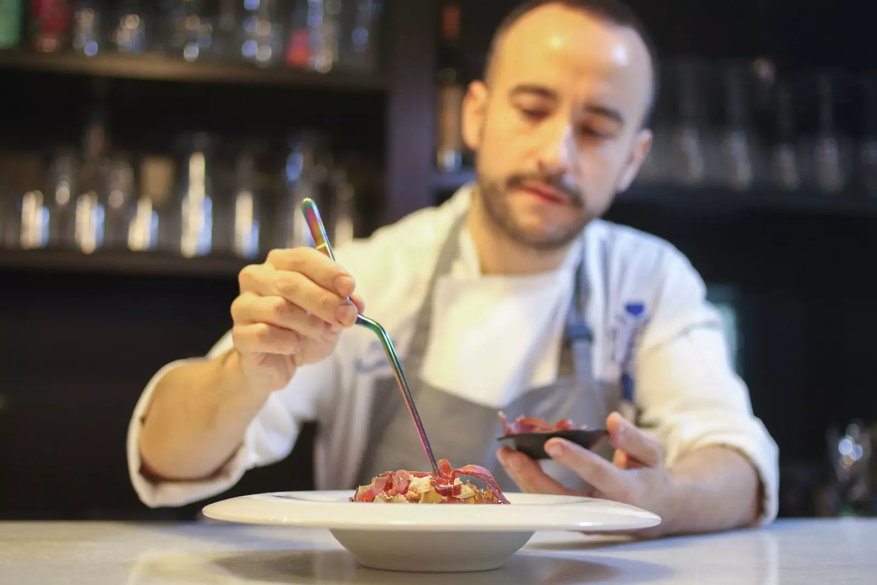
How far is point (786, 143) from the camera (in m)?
2.021
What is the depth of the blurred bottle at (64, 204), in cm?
175.3
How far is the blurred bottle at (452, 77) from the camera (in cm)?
187.3
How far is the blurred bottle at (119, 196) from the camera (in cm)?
176.7
